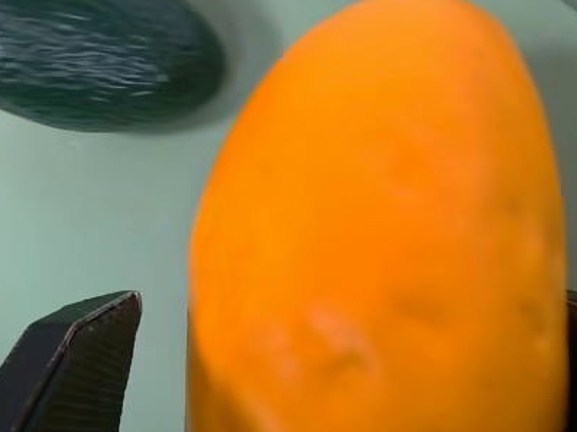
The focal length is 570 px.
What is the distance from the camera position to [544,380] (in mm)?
72

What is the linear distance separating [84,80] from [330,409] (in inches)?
4.69

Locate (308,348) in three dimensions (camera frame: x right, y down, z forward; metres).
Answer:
(0.002, 0.015, 0.065)

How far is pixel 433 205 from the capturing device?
2.73 inches

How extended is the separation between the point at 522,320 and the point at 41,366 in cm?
5.9

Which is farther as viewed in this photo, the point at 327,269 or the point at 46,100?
the point at 46,100

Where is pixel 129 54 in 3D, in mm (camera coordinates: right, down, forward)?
(-41, -41, 148)

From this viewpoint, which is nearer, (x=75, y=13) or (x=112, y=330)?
(x=112, y=330)

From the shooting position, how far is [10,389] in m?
0.062

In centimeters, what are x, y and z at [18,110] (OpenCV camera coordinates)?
(-7.4, -2.9, 15.8)

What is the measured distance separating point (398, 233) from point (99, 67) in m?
0.109

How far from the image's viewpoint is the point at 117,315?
0.278ft

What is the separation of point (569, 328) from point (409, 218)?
32 mm

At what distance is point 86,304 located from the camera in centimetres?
8.4

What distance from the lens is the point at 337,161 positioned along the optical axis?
73 millimetres

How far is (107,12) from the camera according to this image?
0.146 m

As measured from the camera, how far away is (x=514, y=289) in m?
0.070

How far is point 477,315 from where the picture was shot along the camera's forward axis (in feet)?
0.219
